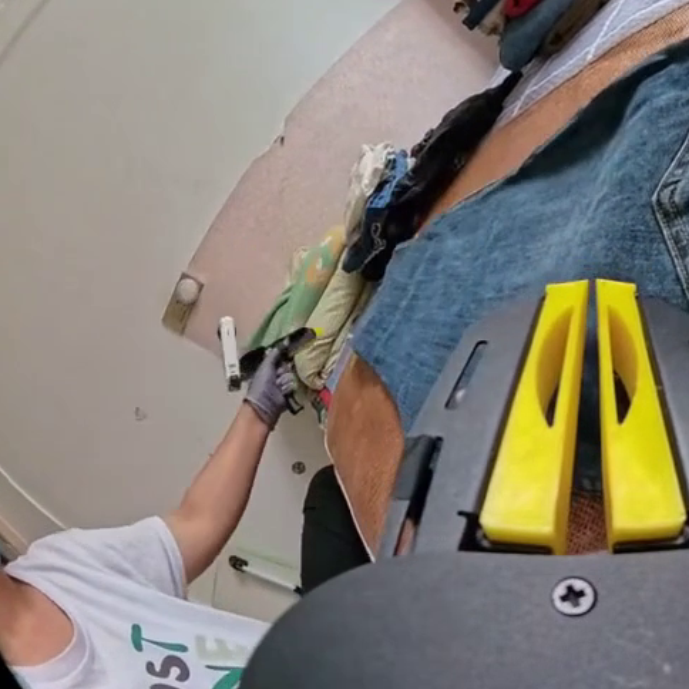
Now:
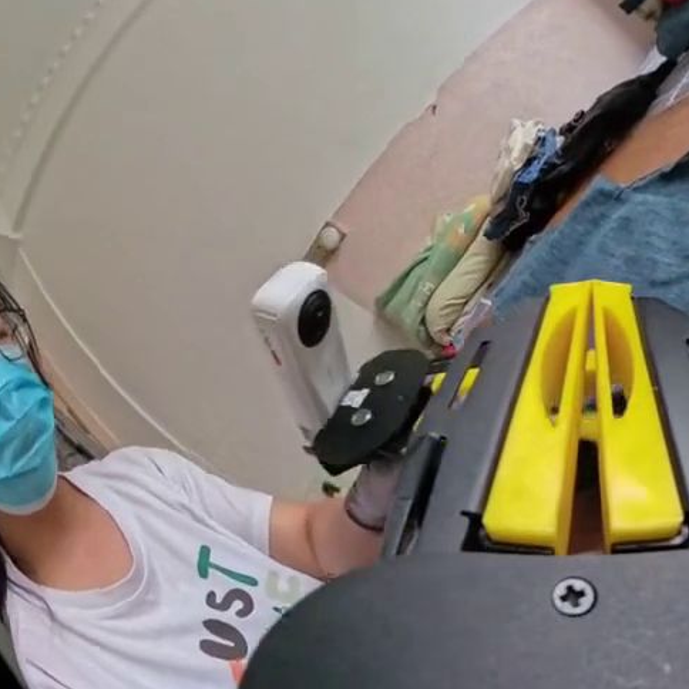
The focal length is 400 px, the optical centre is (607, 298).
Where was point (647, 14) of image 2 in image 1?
[489, 29]
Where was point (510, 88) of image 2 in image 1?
[359, 113]
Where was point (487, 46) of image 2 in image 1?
[334, 70]
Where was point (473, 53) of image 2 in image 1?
[320, 78]
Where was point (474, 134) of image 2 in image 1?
[324, 163]
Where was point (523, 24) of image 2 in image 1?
[370, 46]
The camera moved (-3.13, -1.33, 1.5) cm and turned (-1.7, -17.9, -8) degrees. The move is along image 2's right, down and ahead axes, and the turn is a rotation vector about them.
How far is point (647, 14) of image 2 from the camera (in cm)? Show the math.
Same point in image 1: (489, 29)
Lens distortion: too large to triangulate
Depth by eye ≈ 119.0 cm
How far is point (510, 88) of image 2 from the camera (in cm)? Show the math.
Same point in image 1: (359, 113)
Lens distortion: too large to triangulate
Depth by eye ≈ 227.8 cm
